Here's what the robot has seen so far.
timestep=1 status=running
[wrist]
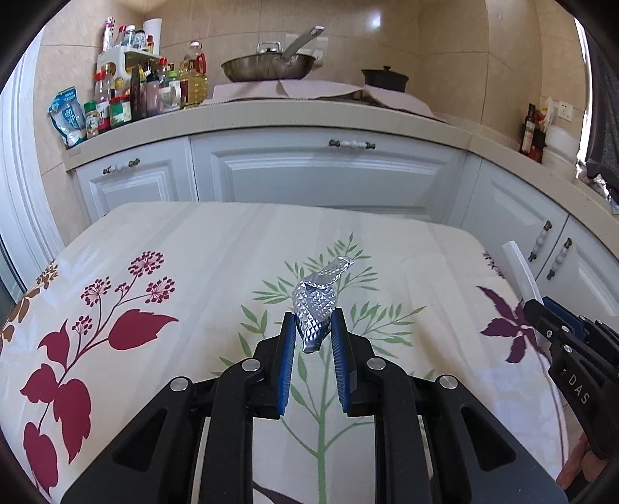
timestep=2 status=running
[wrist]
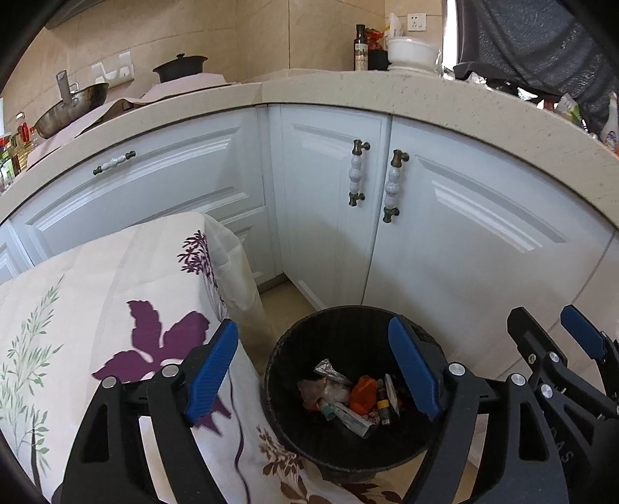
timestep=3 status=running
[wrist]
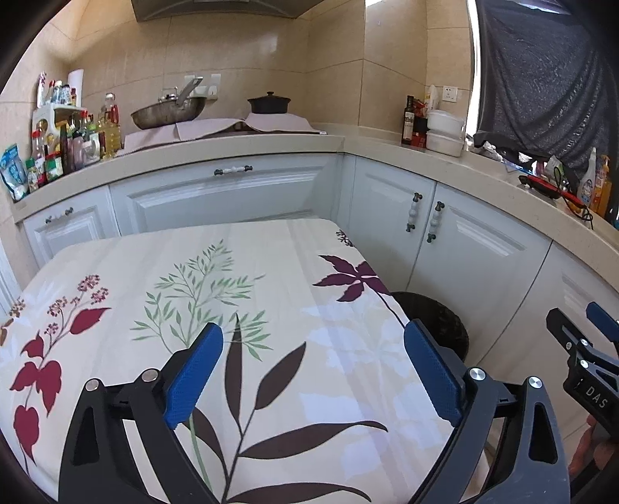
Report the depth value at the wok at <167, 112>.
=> ~584 millimeters.
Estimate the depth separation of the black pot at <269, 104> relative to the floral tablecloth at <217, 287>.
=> ~500 millimeters.
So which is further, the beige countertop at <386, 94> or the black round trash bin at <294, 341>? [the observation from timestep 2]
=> The black round trash bin.
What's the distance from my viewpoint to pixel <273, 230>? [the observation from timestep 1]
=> ~330 millimeters.
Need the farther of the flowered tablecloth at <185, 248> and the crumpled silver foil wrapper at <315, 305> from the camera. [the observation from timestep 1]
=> The flowered tablecloth.
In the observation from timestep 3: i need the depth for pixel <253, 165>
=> ~678 millimeters.
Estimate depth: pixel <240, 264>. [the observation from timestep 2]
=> ~435 millimeters.
